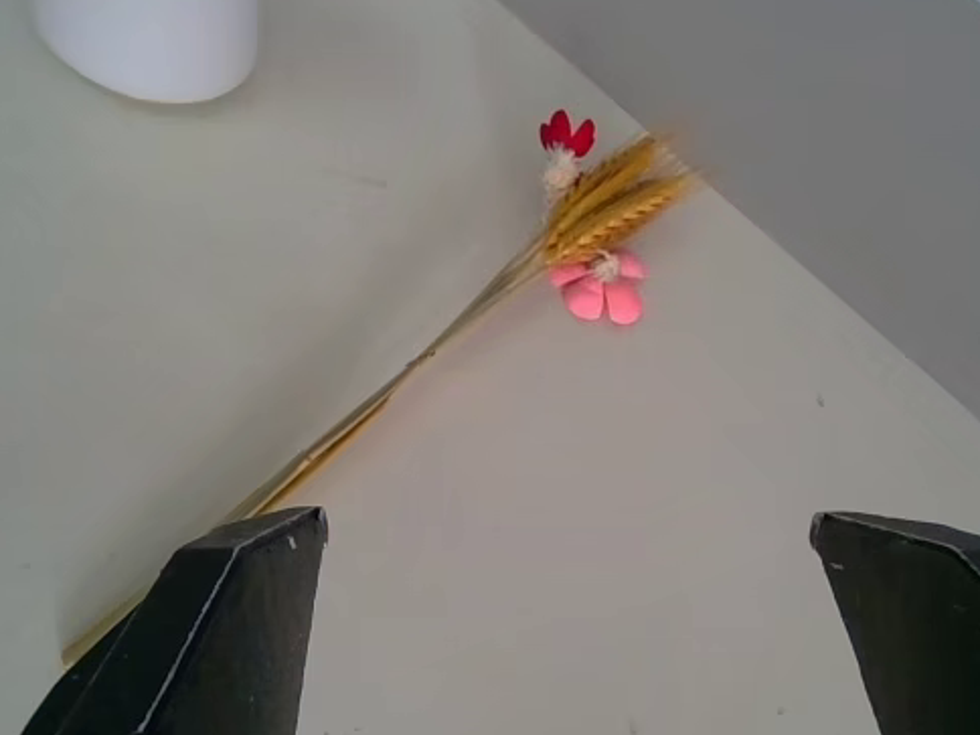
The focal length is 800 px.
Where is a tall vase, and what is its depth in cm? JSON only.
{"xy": [158, 35], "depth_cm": 28.0}
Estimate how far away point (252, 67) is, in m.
0.318
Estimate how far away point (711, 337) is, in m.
0.384
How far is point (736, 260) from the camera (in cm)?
41.5
